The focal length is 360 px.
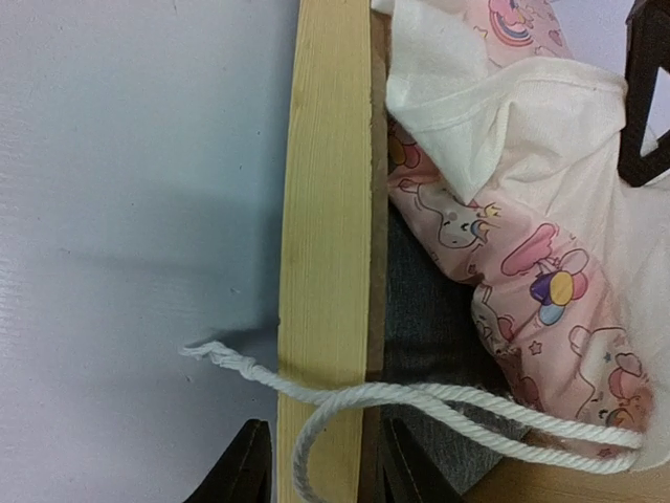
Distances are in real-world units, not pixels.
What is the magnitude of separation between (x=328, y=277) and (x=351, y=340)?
0.02 metres

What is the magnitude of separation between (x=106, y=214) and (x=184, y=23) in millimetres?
122

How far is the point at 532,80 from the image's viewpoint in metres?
0.13

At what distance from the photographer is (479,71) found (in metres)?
0.13

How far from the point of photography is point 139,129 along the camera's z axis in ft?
0.52

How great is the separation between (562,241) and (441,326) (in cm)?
10.3

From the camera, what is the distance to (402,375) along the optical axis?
0.21 metres

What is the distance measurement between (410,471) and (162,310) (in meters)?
0.14

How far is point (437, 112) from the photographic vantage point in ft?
0.45

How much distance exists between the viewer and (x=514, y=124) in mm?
139

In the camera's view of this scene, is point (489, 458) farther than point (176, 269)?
Yes

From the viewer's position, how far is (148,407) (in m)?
0.15

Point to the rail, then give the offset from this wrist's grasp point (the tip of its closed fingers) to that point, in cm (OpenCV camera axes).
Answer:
(326, 210), offset (0.0, -6.8, 4.0)

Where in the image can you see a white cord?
(419,398)

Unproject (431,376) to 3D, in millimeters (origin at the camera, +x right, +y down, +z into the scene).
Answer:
(69, 82, 223)

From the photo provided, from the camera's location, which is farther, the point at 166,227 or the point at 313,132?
the point at 166,227

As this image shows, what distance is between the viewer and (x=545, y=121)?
0.13m

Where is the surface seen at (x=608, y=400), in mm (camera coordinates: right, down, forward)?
(139, 74, 130)
